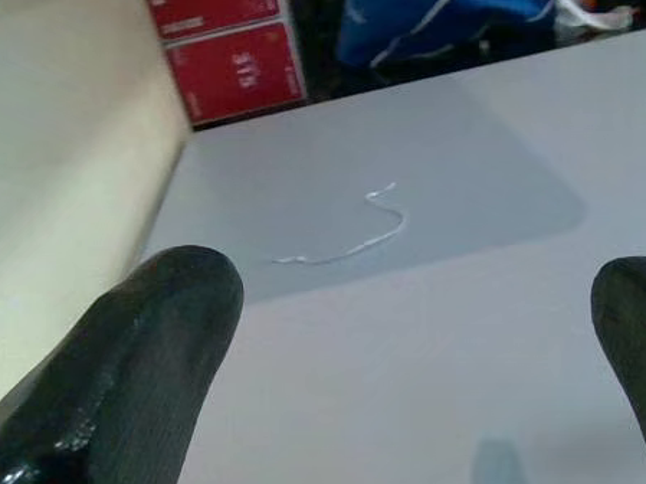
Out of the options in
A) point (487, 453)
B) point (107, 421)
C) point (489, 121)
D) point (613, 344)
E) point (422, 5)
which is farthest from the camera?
point (422, 5)

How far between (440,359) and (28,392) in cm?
23.7

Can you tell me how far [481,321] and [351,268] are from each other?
97 mm

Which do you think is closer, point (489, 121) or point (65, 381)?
point (65, 381)

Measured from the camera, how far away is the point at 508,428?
23.5 cm

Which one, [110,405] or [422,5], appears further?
[422,5]

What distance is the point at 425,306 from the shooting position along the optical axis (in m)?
0.320

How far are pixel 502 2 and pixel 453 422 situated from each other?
0.638 meters

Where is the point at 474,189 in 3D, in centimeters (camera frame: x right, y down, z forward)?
(11.1, -3.9, 42.1)

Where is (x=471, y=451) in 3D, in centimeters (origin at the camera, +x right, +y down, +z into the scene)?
(5.9, 8.3, 23.1)

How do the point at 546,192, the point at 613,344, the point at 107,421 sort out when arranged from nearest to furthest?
the point at 107,421 < the point at 613,344 < the point at 546,192

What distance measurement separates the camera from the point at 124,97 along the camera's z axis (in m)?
0.534

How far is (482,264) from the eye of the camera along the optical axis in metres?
0.341

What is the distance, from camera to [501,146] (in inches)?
18.73

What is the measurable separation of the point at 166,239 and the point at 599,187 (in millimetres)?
325

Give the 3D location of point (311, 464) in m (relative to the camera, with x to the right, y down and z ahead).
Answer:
(-0.004, 0.091, 0.245)

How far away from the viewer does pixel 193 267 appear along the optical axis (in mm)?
89

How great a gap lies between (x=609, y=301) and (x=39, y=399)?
84 millimetres

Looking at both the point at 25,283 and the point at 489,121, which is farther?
the point at 489,121

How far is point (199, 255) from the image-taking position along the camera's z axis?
0.306ft

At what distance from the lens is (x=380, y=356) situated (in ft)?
0.962

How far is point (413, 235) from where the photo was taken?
385 millimetres
